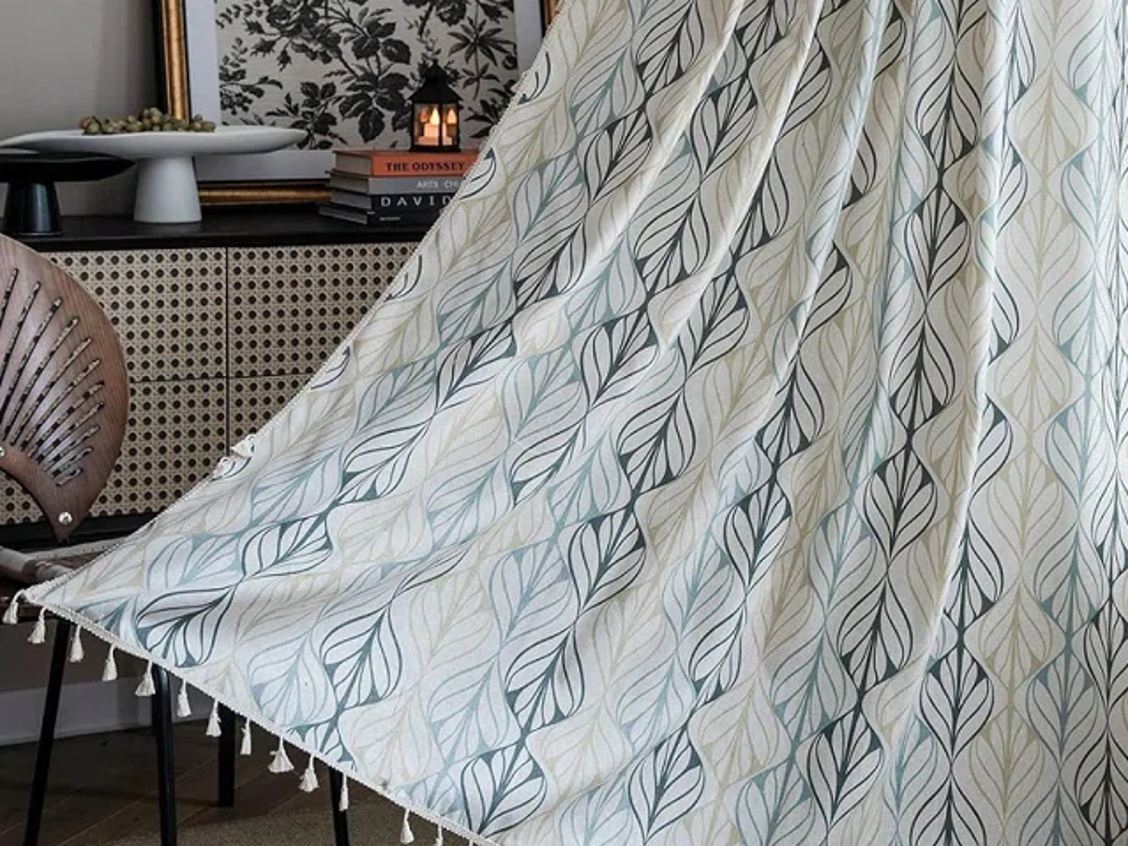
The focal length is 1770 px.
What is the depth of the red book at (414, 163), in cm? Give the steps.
Opposite edges: (334, 163), (471, 165)
True size ≈ 26.2 cm
Size in the image = √((471 − 334)² + (165 − 163)²) = 137 px
Distance from the camera = focal length × true size / size in the image = 1770 × 26.2 / 137 = 338.5 cm
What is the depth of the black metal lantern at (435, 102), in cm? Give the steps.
Opposite edges: (434, 63), (434, 152)
True size ≈ 17.4 cm
Size in the image = 152 − 63 = 89 px
Distance from the camera = focal length × true size / size in the image = 1770 × 17.4 / 89 = 346.0 cm
